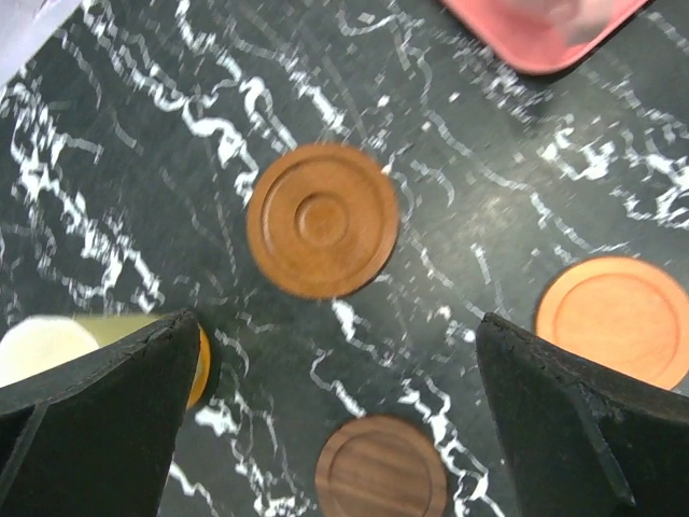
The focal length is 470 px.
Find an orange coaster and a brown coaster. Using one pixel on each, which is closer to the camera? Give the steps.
Orange coaster: at (616, 315), depth ≈ 28.1 cm
Brown coaster: at (322, 209), depth ≈ 33.0 cm
Compare the depths: 28.1 < 33.0
Closer to the camera: orange coaster
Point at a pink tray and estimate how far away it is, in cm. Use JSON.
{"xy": [521, 37], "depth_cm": 30.7}
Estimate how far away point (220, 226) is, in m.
0.355
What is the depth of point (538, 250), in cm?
30.0
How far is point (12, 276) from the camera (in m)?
0.399
